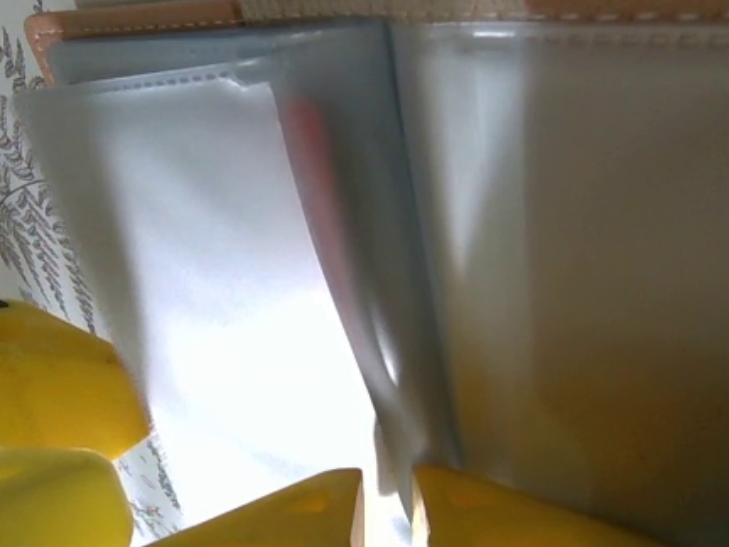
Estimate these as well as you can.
Question: Where along the depth axis is pixel (206, 154), counting from the camera?
Answer: 0.090 meters

Question: Depth check: which is nearer the camera, pixel (577, 493) or pixel (248, 394)?
Answer: pixel (577, 493)

Question: What's the depth of pixel (213, 75) in this frame?
Answer: 0.082 meters

Question: Is pixel (584, 539) set back farther from the camera than pixel (242, 225)? Yes or no?
Answer: no

Question: How far does pixel (535, 281) lie from the point of view of this shot?
Answer: 0.067 meters

Question: Please estimate how far pixel (577, 493) lies from pixel (535, 281).
Answer: 0.027 meters

